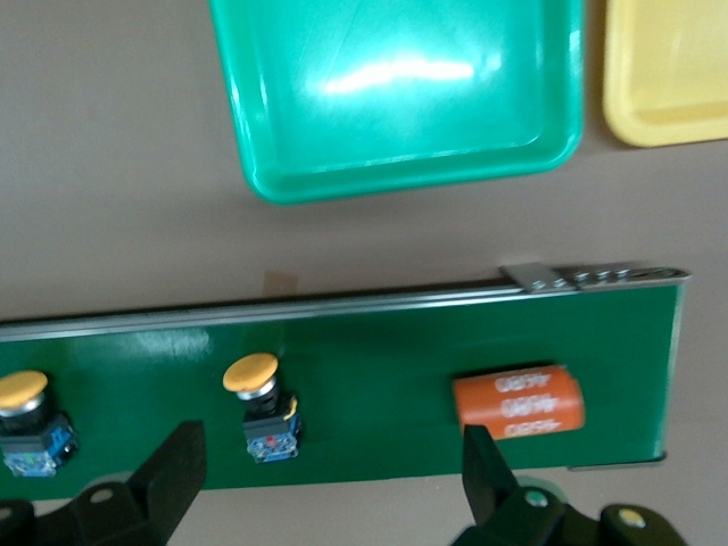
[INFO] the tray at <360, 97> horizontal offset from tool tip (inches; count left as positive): -0.3
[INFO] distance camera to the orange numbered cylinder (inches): 12.1
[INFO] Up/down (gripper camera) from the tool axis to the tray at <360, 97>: up
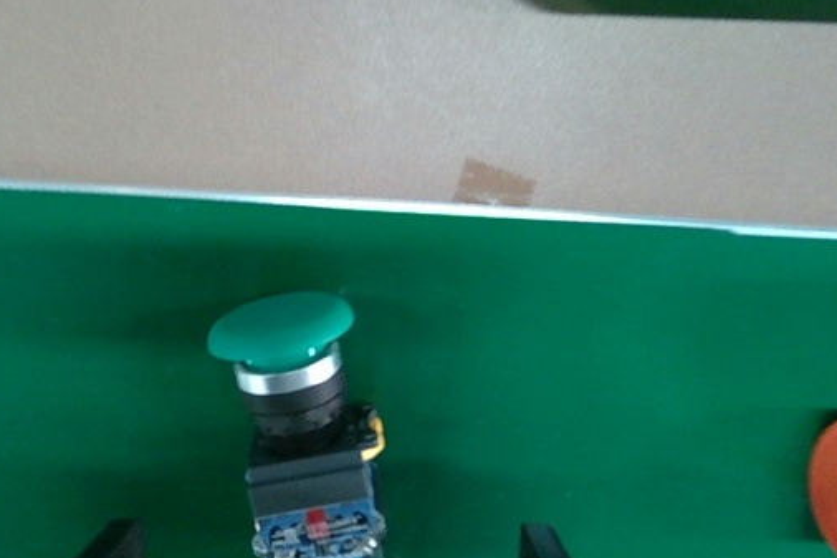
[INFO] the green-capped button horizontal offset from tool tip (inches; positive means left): 0.7
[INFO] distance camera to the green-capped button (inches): 6.8
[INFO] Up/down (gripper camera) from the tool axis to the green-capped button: up
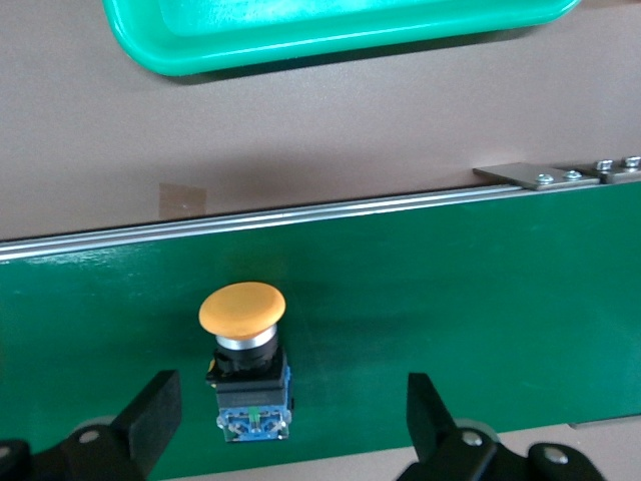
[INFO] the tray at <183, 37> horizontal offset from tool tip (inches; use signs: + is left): 2.6
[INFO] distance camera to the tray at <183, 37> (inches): 8.4
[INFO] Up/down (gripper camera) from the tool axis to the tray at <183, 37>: up
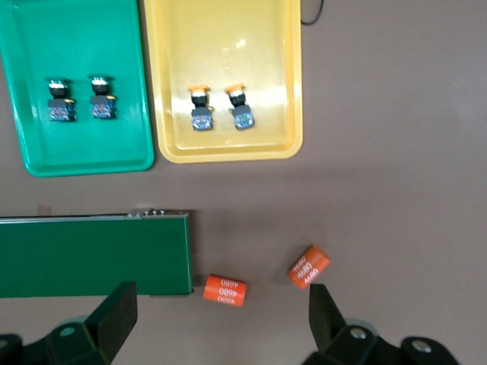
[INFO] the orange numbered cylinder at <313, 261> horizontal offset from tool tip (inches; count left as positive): -5.8
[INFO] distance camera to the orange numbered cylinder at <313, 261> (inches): 22.5
